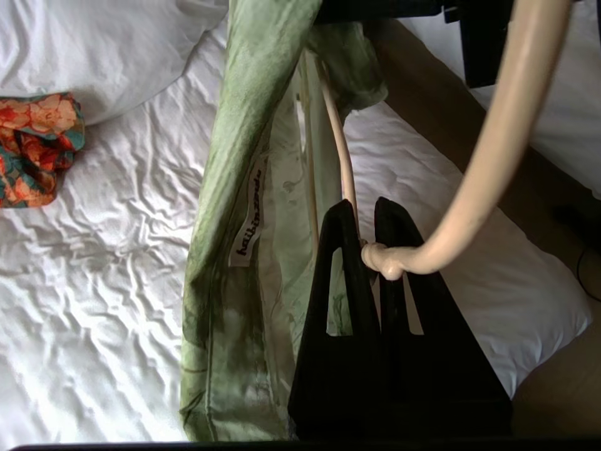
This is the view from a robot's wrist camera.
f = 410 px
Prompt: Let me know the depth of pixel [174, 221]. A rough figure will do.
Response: 88 cm

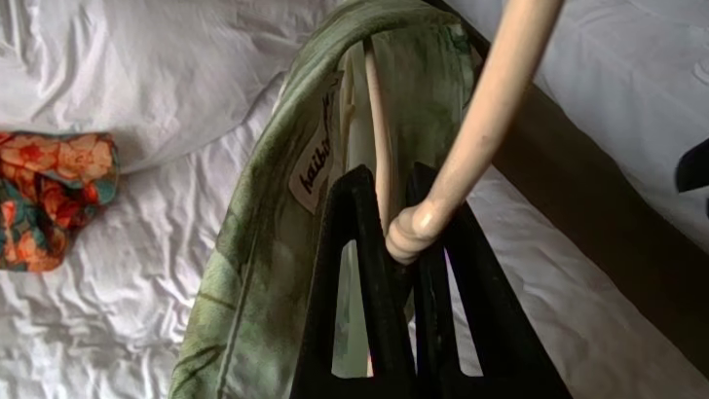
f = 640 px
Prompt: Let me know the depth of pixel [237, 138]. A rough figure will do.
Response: 119 cm

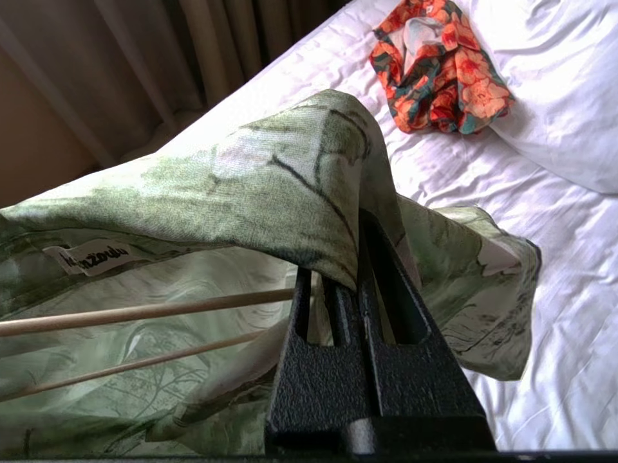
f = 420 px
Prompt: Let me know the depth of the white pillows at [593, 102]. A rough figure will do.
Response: 76 cm

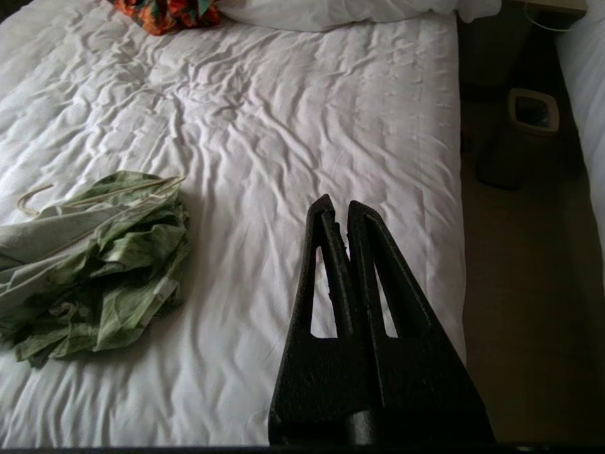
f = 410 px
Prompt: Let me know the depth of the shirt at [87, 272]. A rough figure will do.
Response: 56 cm

